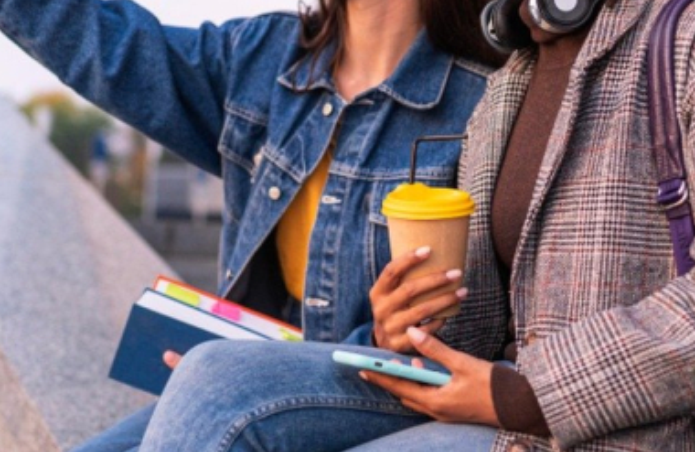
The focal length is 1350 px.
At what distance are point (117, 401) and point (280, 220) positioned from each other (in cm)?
58

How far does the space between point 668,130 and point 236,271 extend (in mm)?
1149

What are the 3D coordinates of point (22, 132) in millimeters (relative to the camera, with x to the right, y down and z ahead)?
(-1087, -313, 4498)

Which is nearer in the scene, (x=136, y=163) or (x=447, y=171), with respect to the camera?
(x=447, y=171)

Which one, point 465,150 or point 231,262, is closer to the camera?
point 465,150

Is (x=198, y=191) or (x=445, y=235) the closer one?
(x=445, y=235)

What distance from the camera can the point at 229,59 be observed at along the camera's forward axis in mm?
2889

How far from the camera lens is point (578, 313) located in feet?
6.05

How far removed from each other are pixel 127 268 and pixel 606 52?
2.17 m

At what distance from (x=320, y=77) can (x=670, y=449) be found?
4.06 feet

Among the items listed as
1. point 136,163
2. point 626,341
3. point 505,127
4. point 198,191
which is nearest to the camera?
point 626,341

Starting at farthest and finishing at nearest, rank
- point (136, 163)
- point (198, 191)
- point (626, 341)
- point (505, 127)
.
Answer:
point (136, 163), point (198, 191), point (505, 127), point (626, 341)

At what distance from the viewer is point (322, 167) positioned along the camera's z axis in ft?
8.84

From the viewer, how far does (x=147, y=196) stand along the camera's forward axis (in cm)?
1767

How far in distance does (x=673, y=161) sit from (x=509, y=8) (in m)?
0.47

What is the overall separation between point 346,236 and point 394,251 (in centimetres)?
63

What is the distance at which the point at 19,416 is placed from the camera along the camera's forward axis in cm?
295

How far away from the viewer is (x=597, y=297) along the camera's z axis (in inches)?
72.1

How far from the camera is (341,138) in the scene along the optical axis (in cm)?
267

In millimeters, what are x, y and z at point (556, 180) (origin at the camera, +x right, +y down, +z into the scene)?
(296, -65, 1913)

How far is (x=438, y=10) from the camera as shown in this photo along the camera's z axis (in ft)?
9.00

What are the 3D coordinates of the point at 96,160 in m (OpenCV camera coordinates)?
(-4.05, -1.06, 21.64)

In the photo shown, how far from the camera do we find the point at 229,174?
9.36ft
